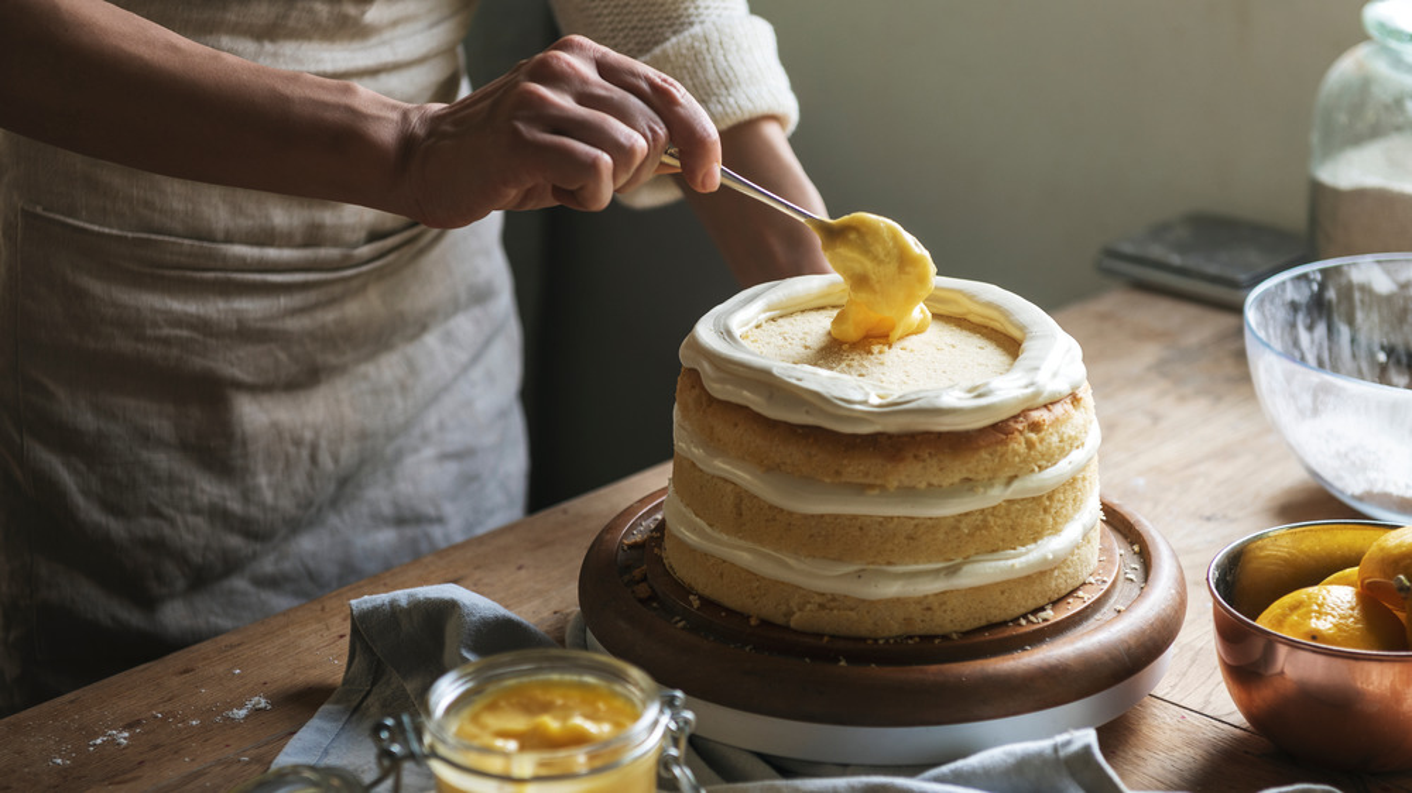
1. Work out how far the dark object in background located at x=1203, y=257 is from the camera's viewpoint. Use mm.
approx. 1468 mm
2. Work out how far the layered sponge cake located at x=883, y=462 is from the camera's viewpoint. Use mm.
approx. 866 mm
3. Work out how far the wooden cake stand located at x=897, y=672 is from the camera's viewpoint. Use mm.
approx. 857 mm
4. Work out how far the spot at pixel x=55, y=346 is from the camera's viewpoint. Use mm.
approx. 1172 mm
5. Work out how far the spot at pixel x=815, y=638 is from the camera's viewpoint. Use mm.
approx. 888 mm
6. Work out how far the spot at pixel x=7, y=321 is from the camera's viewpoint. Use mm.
approx. 1179 mm
